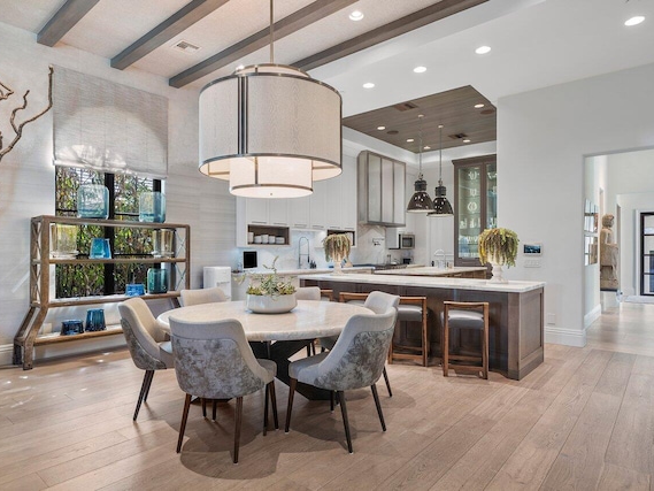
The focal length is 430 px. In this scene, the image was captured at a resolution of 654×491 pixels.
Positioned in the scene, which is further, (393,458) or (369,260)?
(369,260)

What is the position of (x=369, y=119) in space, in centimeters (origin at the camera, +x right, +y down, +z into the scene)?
(70, -209, 713)

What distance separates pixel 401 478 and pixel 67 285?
13.9 feet

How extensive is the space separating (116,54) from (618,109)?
5.67m

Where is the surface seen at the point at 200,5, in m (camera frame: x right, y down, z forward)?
(-1.11, -2.10, 3.74)

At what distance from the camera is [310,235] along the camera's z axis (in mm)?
7835

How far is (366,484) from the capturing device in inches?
83.7

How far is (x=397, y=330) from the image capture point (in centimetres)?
476

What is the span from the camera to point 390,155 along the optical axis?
29.8 ft

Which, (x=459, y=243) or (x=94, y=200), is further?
(x=459, y=243)

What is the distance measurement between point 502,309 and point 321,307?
1.80 meters

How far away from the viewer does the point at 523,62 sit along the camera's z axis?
458 cm

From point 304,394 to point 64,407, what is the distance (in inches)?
68.8

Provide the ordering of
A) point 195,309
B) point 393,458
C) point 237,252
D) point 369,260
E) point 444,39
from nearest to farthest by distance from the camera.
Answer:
point 393,458 < point 195,309 < point 444,39 < point 237,252 < point 369,260

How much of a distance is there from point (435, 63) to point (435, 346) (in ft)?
9.75

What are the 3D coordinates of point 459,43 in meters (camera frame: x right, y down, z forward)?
(1.24, -1.90, 4.08)

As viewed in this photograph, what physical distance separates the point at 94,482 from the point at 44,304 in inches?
104

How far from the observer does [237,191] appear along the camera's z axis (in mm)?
2917

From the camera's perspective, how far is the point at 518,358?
3.87 meters

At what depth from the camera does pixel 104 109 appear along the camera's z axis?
4.85 m

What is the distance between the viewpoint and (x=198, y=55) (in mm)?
4901

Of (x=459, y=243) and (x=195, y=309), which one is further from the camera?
(x=459, y=243)

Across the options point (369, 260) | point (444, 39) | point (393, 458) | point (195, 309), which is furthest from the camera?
point (369, 260)
